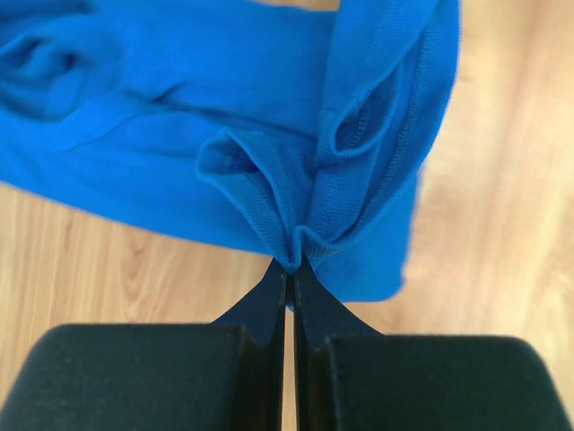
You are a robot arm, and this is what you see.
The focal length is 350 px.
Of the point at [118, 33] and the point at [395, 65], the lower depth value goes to the point at [395, 65].
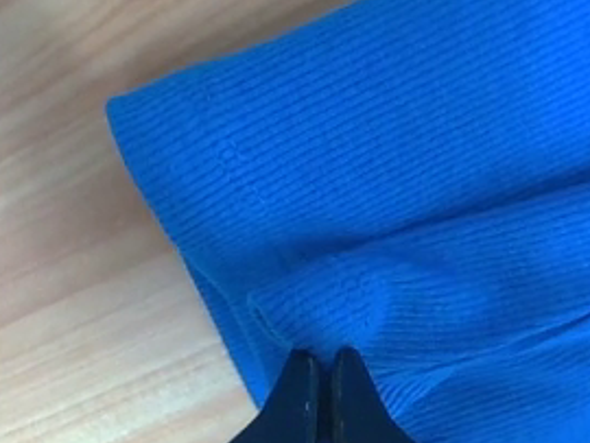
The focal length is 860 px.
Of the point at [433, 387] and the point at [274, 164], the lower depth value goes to the point at [274, 164].
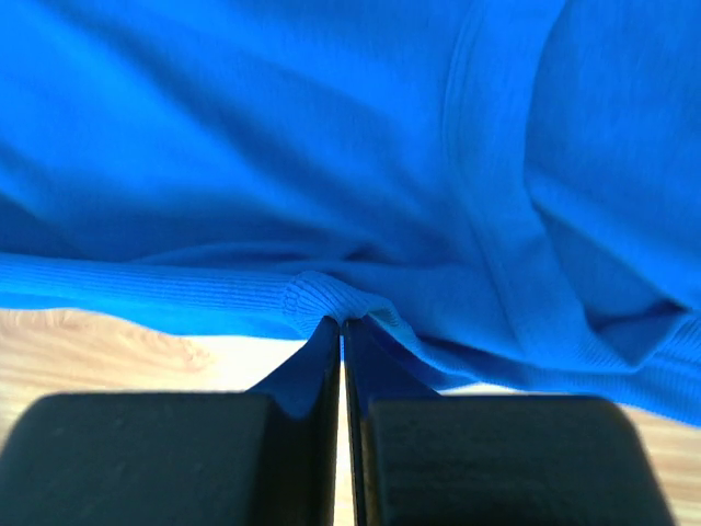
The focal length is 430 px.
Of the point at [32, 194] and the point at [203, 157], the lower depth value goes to the point at [203, 157].
